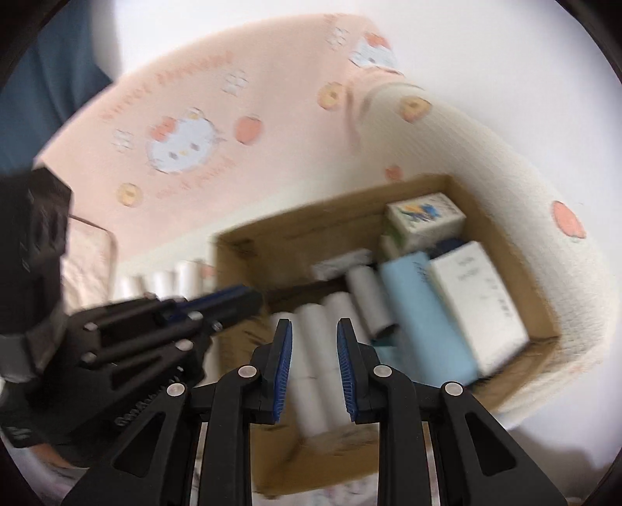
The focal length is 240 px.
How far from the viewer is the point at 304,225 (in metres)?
0.285

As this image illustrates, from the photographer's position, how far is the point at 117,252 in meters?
0.446

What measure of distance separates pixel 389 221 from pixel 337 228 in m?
0.066

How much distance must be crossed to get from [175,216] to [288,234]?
391mm

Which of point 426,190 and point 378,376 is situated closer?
point 378,376

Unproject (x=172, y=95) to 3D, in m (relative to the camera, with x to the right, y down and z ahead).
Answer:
(-0.331, -0.398, 0.391)

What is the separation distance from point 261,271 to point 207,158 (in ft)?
1.275

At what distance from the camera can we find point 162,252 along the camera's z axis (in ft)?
1.606

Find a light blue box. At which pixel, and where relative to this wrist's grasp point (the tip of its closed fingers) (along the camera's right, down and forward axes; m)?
[420, 311], offset (0.108, 0.012, 0.091)

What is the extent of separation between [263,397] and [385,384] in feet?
0.139

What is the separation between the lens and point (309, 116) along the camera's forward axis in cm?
41.7

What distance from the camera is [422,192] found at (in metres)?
0.268

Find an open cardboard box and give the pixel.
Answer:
(272, 241)

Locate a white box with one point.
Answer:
(478, 299)

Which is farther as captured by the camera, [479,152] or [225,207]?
[225,207]

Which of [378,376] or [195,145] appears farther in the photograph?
[195,145]

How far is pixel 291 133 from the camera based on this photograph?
484mm

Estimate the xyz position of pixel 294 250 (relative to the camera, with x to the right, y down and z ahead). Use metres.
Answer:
(-0.022, -0.016, 0.308)

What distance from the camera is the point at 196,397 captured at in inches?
2.71

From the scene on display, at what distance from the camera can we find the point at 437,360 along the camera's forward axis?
19.1 centimetres
